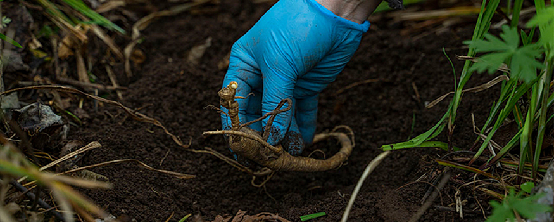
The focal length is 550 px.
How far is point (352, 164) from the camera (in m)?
0.633
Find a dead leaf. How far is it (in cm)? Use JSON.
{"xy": [37, 117], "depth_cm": 52.7}
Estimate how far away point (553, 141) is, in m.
0.466
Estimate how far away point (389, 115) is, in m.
0.685
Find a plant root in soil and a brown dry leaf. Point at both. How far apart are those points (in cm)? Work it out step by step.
Plant root in soil: at (268, 151), depth ≈ 52.1 cm
Brown dry leaf: at (472, 89), depth ≈ 50.4 cm
Gap in the image plane ≈ 19.5 cm
Depth gap = 52.1 - 50.4 = 1.7 cm
Distance = √(gap in the image plane² + depth gap²) = √(19.5² + 1.7²) = 19.6 cm
